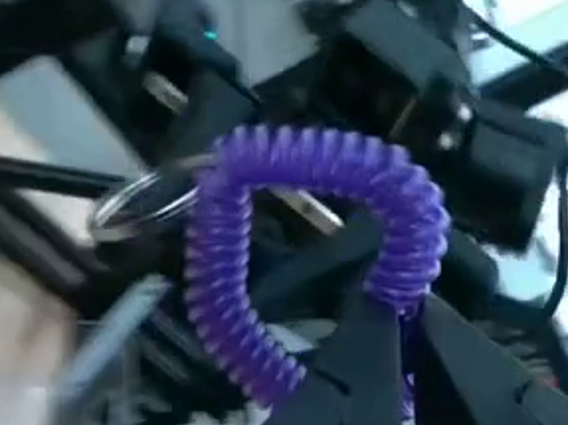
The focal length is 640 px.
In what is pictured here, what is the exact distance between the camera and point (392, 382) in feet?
0.237

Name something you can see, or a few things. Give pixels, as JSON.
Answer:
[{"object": "metal ring", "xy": [139, 202]}, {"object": "purple spring keychain", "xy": [309, 226]}]

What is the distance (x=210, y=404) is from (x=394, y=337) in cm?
78.6

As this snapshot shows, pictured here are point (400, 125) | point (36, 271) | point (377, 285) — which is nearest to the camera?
point (377, 285)

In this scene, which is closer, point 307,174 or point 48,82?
point 307,174

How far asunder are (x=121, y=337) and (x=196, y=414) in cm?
21.8

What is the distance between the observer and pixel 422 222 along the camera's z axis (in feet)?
0.348

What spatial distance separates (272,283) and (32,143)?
585 mm

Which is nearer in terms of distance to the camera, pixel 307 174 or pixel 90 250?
pixel 307 174

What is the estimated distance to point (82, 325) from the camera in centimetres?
71.6

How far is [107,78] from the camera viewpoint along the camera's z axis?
899mm

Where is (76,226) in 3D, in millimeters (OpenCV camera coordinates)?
(-233, 16, 755)

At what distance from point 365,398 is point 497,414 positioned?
0.014 meters

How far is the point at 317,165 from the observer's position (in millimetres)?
111

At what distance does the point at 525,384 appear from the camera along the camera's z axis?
2.78 inches

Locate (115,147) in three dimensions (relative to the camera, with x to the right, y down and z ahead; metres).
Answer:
(-0.239, -0.094, 0.953)

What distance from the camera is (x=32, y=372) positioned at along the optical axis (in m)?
0.629

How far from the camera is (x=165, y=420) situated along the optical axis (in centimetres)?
82.7
